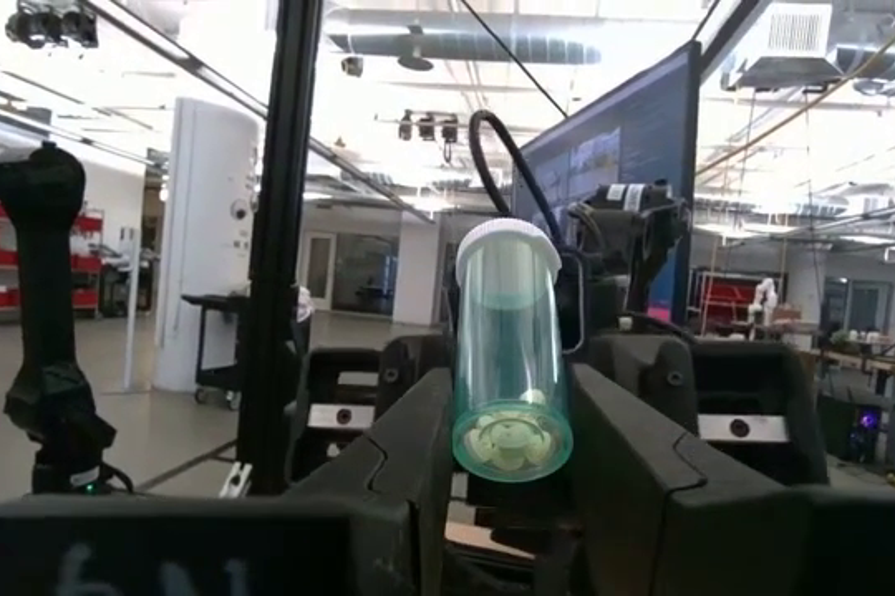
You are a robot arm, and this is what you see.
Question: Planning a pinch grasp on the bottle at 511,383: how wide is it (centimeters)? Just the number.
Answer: 2.0

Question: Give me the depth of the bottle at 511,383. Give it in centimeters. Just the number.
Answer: 9.5

